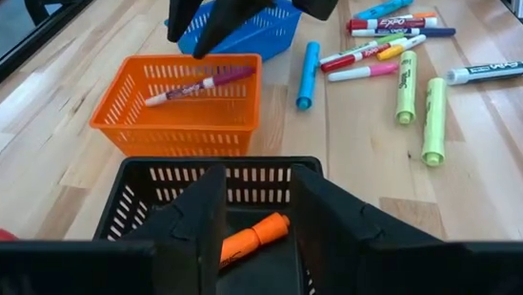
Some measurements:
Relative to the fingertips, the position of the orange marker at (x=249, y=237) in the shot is lower.
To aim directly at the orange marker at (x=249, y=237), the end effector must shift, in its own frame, down.
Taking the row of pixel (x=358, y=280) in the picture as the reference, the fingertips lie above it.
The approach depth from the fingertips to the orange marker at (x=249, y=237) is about 3.6 inches.
